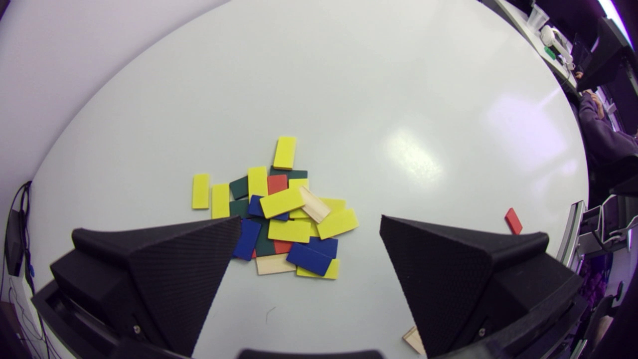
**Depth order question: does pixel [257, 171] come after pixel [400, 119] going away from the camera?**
No

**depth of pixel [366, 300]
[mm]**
202

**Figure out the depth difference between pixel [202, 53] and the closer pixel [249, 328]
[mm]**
151

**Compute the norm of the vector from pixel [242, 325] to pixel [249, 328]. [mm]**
8

